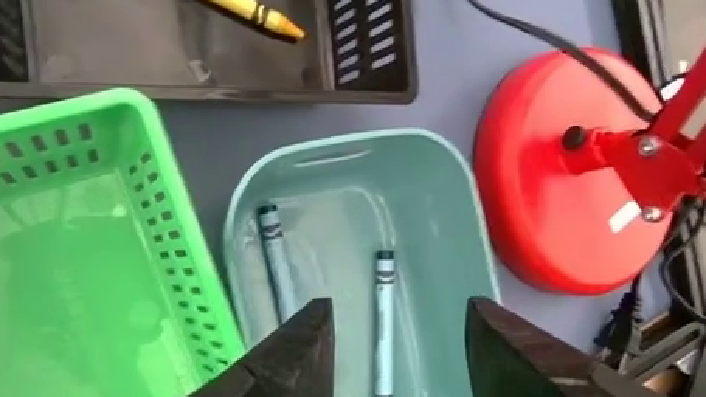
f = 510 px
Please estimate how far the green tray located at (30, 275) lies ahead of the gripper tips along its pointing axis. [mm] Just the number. 77
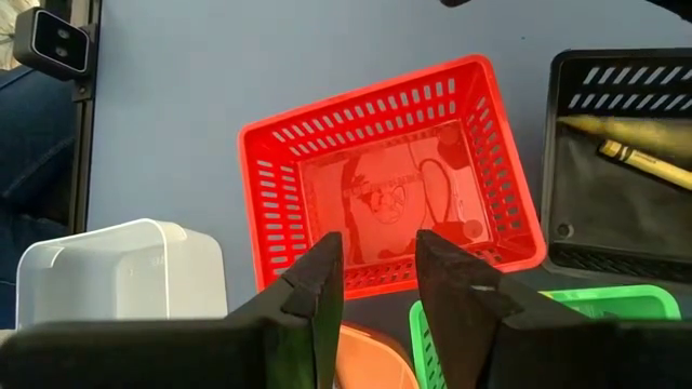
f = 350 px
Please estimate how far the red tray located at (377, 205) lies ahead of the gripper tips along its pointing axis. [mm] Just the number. 129
